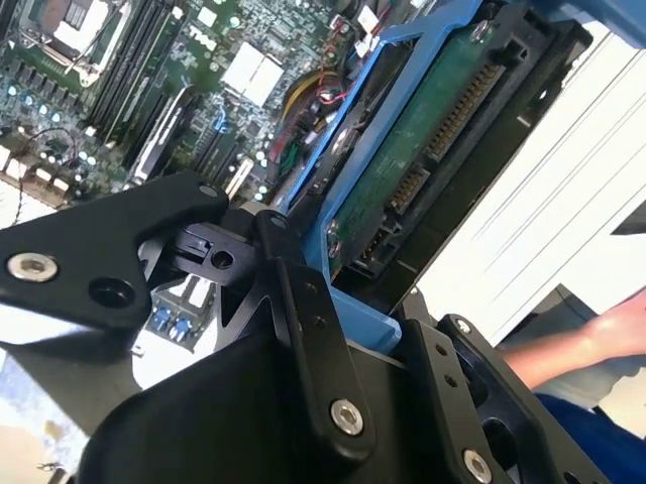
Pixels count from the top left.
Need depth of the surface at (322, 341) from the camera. approximately 75 mm
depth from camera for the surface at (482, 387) approximately 104 mm
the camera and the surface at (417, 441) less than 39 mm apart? no
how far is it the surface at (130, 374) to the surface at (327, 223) approximately 80 mm
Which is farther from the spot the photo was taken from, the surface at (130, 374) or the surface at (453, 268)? the surface at (453, 268)
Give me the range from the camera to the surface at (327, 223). approximately 131 mm
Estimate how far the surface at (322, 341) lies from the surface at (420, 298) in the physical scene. approximately 60 mm
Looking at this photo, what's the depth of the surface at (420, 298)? approximately 126 mm
